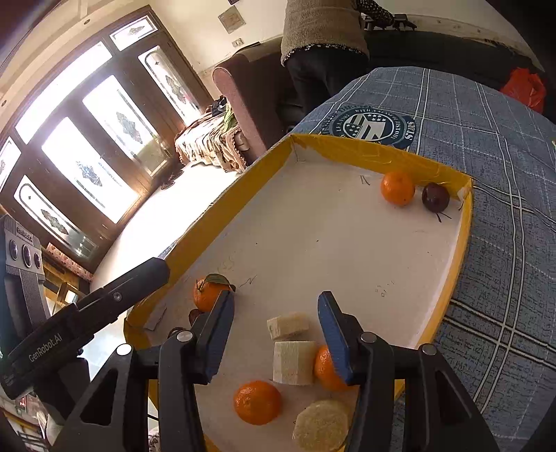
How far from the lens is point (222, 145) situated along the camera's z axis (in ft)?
5.236

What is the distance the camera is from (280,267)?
0.660 ft

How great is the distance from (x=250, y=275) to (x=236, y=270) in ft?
0.062

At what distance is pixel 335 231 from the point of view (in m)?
0.201

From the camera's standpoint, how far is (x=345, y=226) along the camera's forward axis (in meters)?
0.199

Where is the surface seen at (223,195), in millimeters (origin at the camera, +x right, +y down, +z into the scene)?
(-59, -51, 234)

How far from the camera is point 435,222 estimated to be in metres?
0.161

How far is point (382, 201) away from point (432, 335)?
146 mm

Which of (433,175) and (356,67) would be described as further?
(356,67)

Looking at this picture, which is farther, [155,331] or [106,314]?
[155,331]

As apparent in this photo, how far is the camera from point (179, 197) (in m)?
2.084

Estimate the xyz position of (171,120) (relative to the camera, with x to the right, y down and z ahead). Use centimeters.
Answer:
(-144.2, -166.8, 238.9)

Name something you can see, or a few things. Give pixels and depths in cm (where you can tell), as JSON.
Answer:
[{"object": "dark plum", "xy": [435, 196], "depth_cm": 15.5}, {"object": "round pale slice", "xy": [321, 426]}, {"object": "tray", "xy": [365, 149], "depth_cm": 20.4}]

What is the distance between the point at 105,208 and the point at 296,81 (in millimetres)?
2749

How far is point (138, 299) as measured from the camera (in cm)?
10.4

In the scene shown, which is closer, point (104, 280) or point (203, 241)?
point (203, 241)

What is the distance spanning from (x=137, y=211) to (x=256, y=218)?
114.69 inches

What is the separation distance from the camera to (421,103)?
0.893 feet
